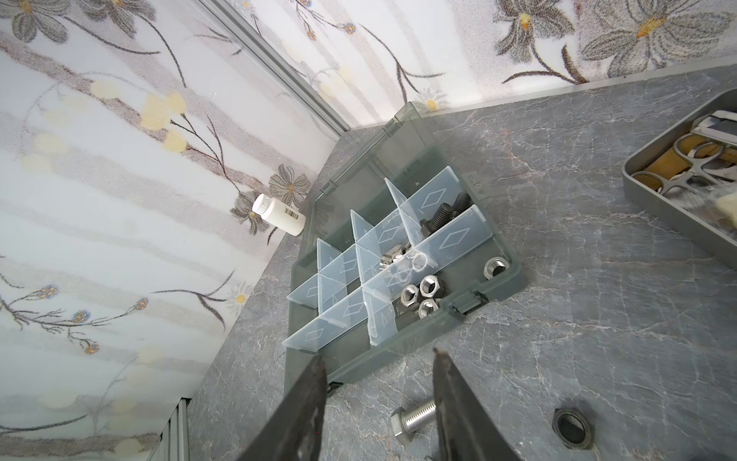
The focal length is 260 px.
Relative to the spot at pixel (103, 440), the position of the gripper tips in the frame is higher.
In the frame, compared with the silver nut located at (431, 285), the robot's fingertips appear lower.
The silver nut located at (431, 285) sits 11.7 inches from the camera.
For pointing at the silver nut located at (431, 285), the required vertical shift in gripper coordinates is down.
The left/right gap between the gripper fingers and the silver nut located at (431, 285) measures 2.5 inches to the right.
